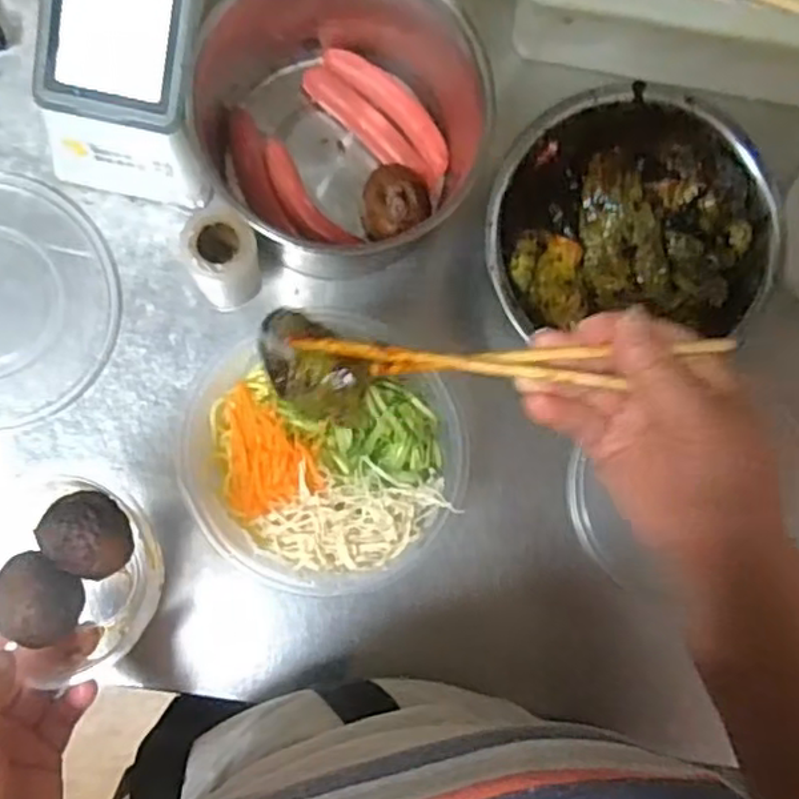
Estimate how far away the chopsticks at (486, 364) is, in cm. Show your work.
Edges: (295, 350), (733, 350)
True size ≈ 19.1 cm
Apparent size = 733 − 295 = 438 px
Focal length ≈ 790 px
Depth = focal length × true size / apparent size = 790 × 19.1 / 438 = 34.4 cm
